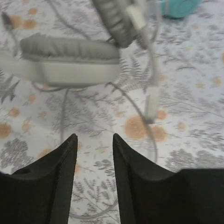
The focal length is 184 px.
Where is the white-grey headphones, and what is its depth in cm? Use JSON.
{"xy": [68, 65], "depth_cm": 17.7}
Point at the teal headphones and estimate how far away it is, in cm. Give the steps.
Position in the image: (180, 7)
Opposite edges: (161, 9), (195, 9)
Apparent size = 195 - 161 = 34 px
Actual size ≈ 7.3 cm
Distance = focal length * actual size / apparent size = 184 * 7.3 / 34 = 39.5 cm
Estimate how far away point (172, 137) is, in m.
0.345
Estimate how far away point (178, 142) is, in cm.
34.2
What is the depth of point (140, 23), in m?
0.164
